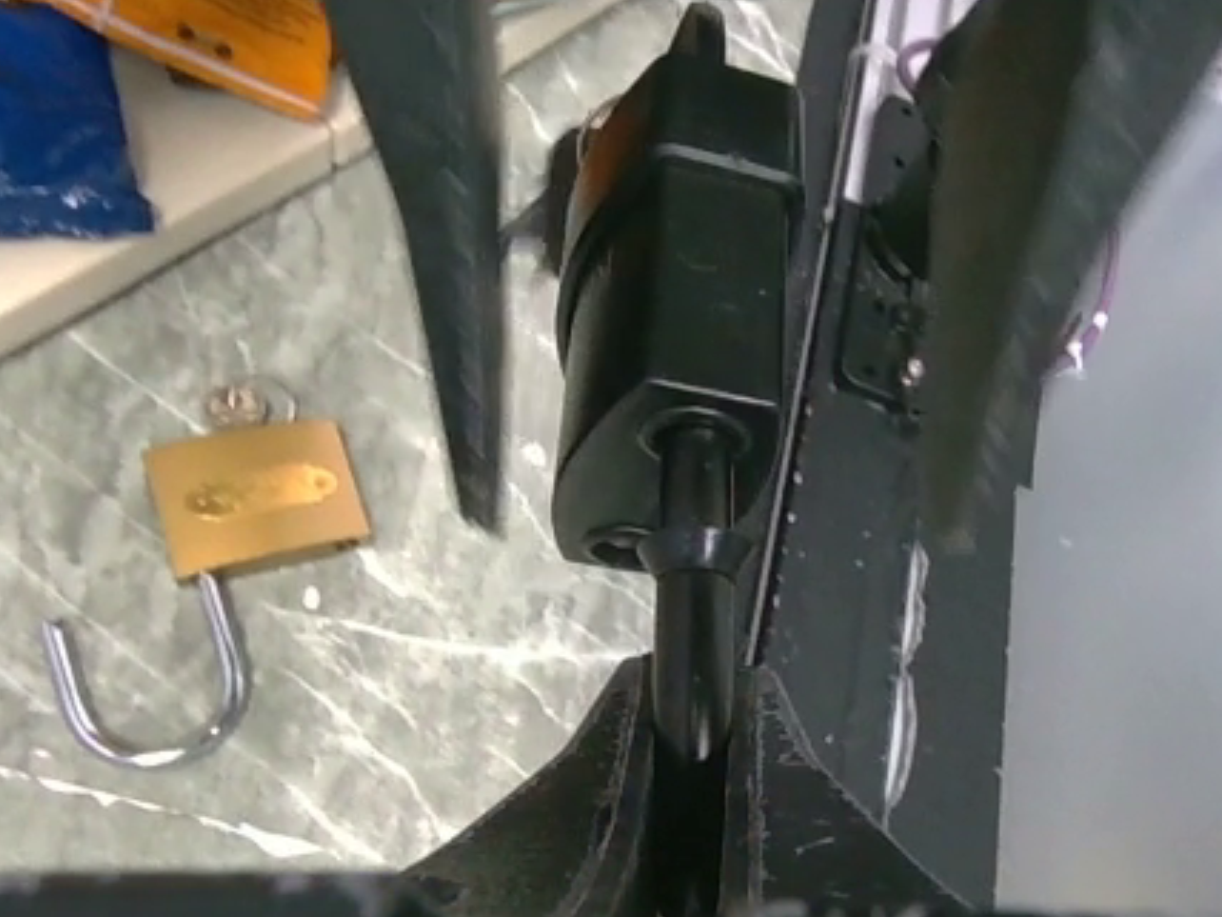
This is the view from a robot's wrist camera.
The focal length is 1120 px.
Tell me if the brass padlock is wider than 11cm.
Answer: No.
